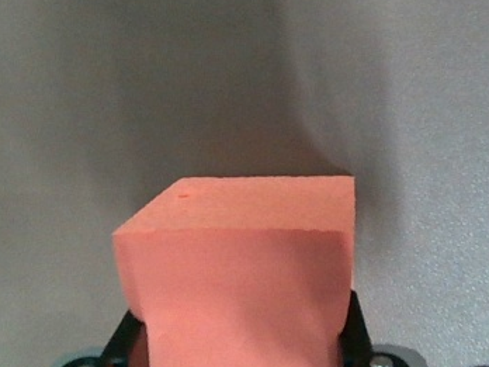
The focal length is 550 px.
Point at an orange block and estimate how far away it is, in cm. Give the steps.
Location: (233, 265)
Endpoints: (134, 314), (344, 314)
Apparent size = 344 - 134 = 210 px
Actual size ≈ 5.2 cm
Distance from the camera = focal length × actual size / apparent size = 550 × 5.2 / 210 = 13.6 cm
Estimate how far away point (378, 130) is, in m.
0.184
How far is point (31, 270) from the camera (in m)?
0.202
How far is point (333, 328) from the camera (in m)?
0.130
